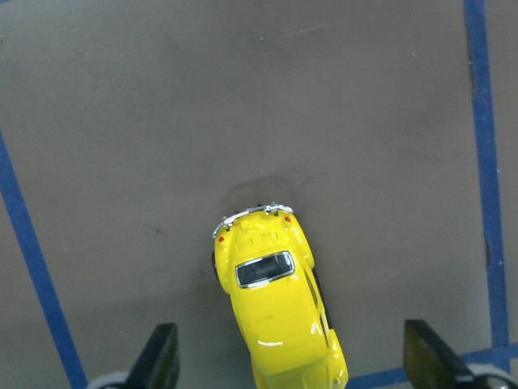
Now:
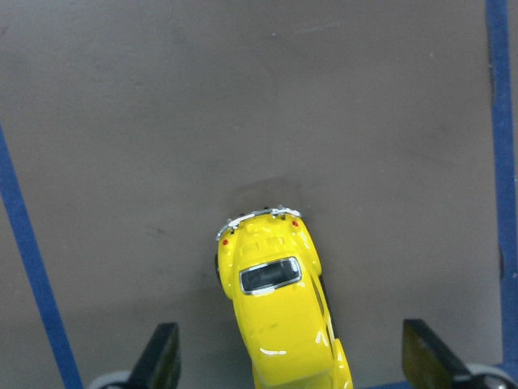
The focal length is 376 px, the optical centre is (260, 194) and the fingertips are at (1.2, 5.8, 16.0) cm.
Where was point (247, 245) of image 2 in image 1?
[242, 241]
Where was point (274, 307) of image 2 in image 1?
[269, 299]
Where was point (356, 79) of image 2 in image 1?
[342, 78]
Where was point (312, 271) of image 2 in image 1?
[305, 264]
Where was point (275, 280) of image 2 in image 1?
[270, 274]
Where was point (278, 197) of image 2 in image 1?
[270, 194]
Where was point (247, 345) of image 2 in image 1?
[245, 338]
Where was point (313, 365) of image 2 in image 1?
[308, 354]
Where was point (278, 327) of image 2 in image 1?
[274, 319]
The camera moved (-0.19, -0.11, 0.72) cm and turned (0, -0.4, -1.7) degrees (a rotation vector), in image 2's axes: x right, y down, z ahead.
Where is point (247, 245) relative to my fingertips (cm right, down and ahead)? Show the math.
In image 1: (242, 241)
Lens distortion: small
Without the rotation = (242, 241) rotated by (0, 0.4, 1.7) degrees = (243, 240)
Parallax in y = 240 − 245 = -5 px, too small to triangulate
Estimated depth ≈ 16.4 cm
Right of the camera = (x − centre x) × depth / focal length = (247 − 260) × 16.4 / 376 = -0.6 cm
Down from the camera = (y − centre y) × depth / focal length = (245 − 194) × 16.4 / 376 = 2.2 cm
From the fingertips = (right, down, depth) − fingertips = (-0.6, 2.2, 16.4) − (1.2, 5.8, 16.0) = (-1.8, -3.6, 0.4) cm
Between the fingers? no
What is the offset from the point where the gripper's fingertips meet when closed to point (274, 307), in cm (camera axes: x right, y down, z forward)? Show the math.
In image 1: (269, 299)
Lens distortion: small
Without the rotation = (269, 299) rotated by (0, 0.4, 1.7) degrees = (269, 299)
Parallax in y = 299 − 307 = -8 px, too small to triangulate
Estimated depth ≈ 15.3 cm
Right of the camera = (x − centre x) × depth / focal length = (274 − 260) × 15.3 / 376 = 0.6 cm
Down from the camera = (y − centre y) × depth / focal length = (307 − 194) × 15.3 / 376 = 4.6 cm
From the fingertips = (right, down, depth) − fingertips = (0.6, 4.6, 15.3) − (1.2, 5.8, 16.0) = (-0.6, -1.2, -0.7) cm
Between the fingers? maybe
